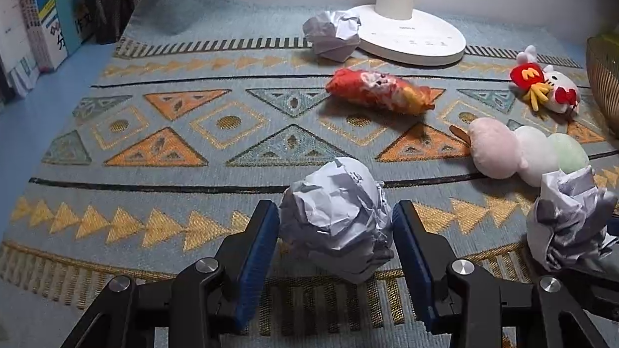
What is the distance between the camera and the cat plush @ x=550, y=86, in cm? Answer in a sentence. From where the picture was taken, the cat plush @ x=550, y=86 is about 25.0cm away.
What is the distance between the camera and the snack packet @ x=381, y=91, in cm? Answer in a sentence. From where the picture was taken, the snack packet @ x=381, y=91 is about 22.3cm away.
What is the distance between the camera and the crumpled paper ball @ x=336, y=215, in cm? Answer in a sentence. From where the picture was taken, the crumpled paper ball @ x=336, y=215 is about 10.2cm away.
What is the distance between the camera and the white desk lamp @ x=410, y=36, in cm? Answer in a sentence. From where the picture was taken, the white desk lamp @ x=410, y=36 is about 32.9cm away.
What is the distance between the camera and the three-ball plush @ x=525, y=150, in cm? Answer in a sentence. From where the picture was taken, the three-ball plush @ x=525, y=150 is about 18.4cm away.
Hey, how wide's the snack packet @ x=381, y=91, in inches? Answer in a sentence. The snack packet @ x=381, y=91 is approximately 1.1in in width.
